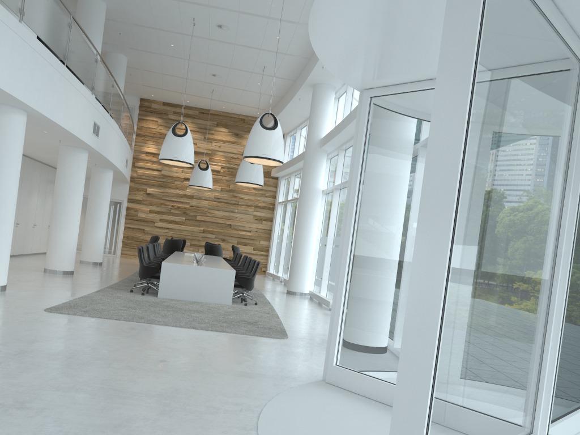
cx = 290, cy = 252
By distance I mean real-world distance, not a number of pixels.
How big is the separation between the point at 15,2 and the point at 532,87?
25.8ft

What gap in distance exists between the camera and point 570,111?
2.03m

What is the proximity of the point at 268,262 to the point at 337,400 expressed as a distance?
55.6 feet

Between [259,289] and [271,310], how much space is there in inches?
182

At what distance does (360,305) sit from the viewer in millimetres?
5145

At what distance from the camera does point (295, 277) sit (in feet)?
47.6

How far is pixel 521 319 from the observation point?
6.80ft

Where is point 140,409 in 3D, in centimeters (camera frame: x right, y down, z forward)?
(-115, 121, 386)

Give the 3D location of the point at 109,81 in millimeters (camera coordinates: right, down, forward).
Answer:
(-4606, -4339, 12786)

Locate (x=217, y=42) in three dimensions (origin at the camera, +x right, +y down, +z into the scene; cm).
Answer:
(-200, -578, 1382)

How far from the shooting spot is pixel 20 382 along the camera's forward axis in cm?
411

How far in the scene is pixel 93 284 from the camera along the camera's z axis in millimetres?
11048

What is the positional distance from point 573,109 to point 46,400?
386 cm

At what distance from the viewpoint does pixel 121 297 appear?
9.60 metres

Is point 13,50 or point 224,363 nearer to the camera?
point 224,363

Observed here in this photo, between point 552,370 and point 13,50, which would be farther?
point 13,50

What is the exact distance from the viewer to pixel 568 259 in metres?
2.00

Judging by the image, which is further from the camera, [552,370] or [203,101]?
[203,101]

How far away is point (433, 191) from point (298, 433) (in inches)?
89.8

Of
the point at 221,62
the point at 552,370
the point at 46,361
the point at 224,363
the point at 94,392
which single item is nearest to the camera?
the point at 552,370

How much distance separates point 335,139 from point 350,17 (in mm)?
9383

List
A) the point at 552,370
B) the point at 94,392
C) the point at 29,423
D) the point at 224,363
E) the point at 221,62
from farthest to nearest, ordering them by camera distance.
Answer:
the point at 221,62, the point at 224,363, the point at 94,392, the point at 29,423, the point at 552,370

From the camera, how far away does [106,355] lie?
530cm
